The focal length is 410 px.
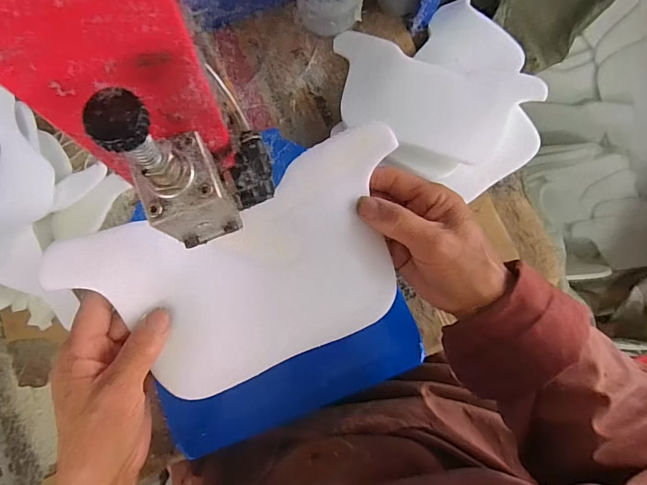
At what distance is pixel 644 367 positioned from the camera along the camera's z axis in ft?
1.220

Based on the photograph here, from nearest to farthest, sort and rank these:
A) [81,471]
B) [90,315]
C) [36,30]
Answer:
[36,30], [81,471], [90,315]

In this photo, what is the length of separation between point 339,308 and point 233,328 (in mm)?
78

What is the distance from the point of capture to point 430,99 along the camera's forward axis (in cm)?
51.5

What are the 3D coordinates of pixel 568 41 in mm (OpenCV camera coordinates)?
(388, -320, 693)

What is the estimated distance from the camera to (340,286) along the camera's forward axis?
0.305 m

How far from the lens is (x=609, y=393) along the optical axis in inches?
11.82

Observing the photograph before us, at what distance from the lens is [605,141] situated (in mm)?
864

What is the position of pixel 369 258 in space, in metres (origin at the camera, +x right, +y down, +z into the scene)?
(0.033, 0.012, 0.308)

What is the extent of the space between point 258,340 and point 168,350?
0.064 meters

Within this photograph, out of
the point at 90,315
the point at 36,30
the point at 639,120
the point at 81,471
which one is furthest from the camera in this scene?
the point at 639,120

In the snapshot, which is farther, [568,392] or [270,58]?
[270,58]

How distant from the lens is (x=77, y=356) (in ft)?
0.847

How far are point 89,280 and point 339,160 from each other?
0.194 meters

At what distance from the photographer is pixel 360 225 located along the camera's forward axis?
12.20 inches

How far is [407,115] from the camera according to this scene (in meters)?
0.517

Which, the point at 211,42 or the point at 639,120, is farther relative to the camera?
the point at 639,120

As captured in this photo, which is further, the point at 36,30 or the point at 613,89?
the point at 613,89

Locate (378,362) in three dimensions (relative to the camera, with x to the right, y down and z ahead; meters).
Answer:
(0.062, 0.138, 0.483)

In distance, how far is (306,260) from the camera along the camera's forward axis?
306mm

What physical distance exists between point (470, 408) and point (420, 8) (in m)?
0.474

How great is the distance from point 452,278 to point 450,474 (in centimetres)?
15.4

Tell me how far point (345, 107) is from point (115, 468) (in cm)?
42.7
